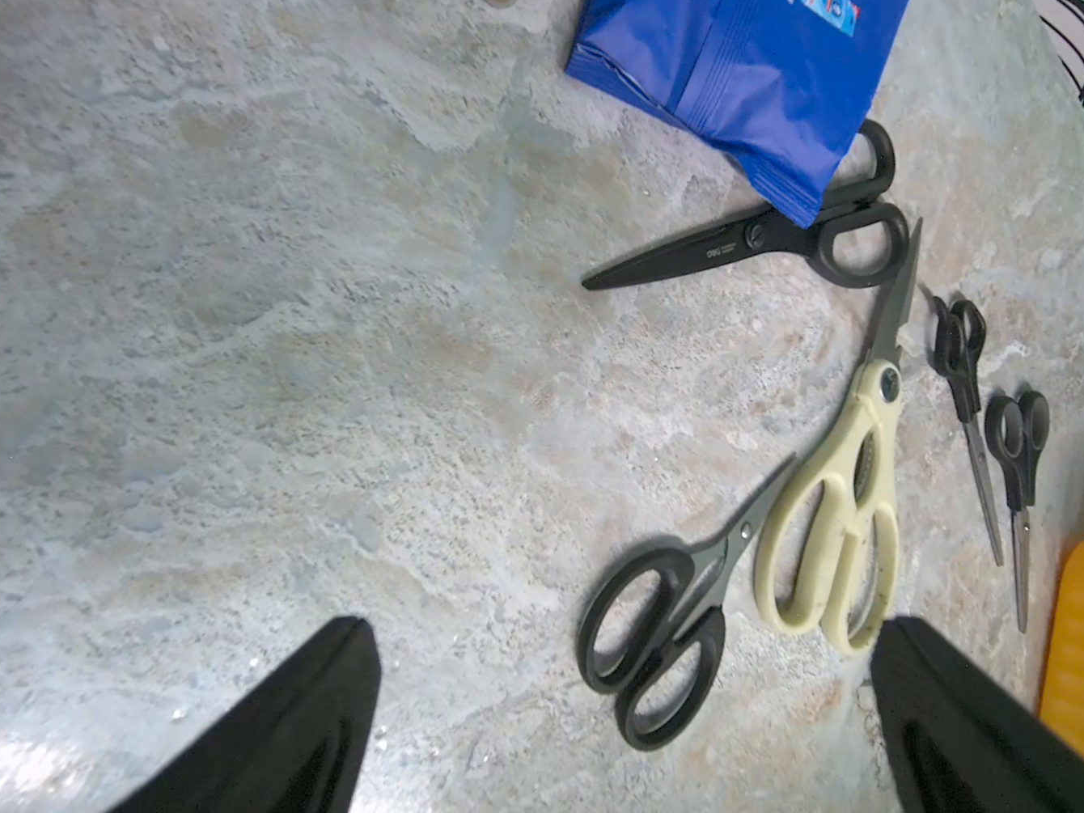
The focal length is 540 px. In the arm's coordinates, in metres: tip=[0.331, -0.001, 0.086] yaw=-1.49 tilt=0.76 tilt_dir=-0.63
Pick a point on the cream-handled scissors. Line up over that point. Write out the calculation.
Cream-handled scissors: pixel (853, 460)
Where the gripper would land: (484, 535)
Gap right in the image: about 0.160 m
Gap up in the image: about 0.010 m
Image right, in the arm's axes = (cos(yaw), sin(yaw)) = (cos(-1.49), sin(-1.49)) = (0.081, -0.997)
Image up, in the arm's axes = (-sin(yaw), cos(yaw)) = (0.997, 0.081)
Move = gap right * image right + gap up * image up = 0.160 * (0.081, -0.997) + 0.010 * (0.997, 0.081) = (0.023, -0.159) m
Target = tip + move = (0.331, -0.001) + (0.023, -0.159) = (0.354, -0.160) m
Distance to move = sqrt(0.023^2 + (-0.159)^2) = 0.161 m
Lined up to begin with (within 0.02 m)? 0.161 >= 0.02, so no
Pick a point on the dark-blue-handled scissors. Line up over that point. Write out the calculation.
Dark-blue-handled scissors: pixel (680, 622)
Where the gripper would land: (484, 535)
Gap right in the image: about 0.072 m
Gap up in the image: about -0.038 m
Image right, in the arm's axes = (cos(yaw), sin(yaw)) = (cos(-1.49), sin(-1.49)) = (0.081, -0.997)
Image up, in the arm's axes = (-sin(yaw), cos(yaw)) = (0.997, 0.081)
Move = gap right * image right + gap up * image up = 0.072 * (0.081, -0.997) + (-0.038) * (0.997, 0.081) = (-0.032, -0.075) m
Target = tip + move = (0.331, -0.001) + (-0.032, -0.075) = (0.299, -0.076) m
Distance to move = sqrt((-0.032)^2 + (-0.075)^2) = 0.082 m
Lined up to begin with (within 0.02 m)? 0.082 >= 0.02, so no
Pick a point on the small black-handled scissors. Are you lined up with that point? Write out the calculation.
Small black-handled scissors: pixel (1015, 420)
Where the gripper would land: (484, 535)
Gap right in the image: about 0.321 m
Gap up in the image: about 0.021 m
Image right, in the arm's axes = (cos(yaw), sin(yaw)) = (cos(-1.49), sin(-1.49)) = (0.081, -0.997)
Image up, in the arm's axes = (-sin(yaw), cos(yaw)) = (0.997, 0.081)
Move = gap right * image right + gap up * image up = 0.321 * (0.081, -0.997) + 0.021 * (0.997, 0.081) = (0.047, -0.318) m
Target = tip + move = (0.331, -0.001) + (0.047, -0.318) = (0.378, -0.319) m
Distance to move = sqrt(0.047^2 + (-0.318)^2) = 0.321 m
Lined up (within 0.02 m)? 0.321 >= 0.02, so no
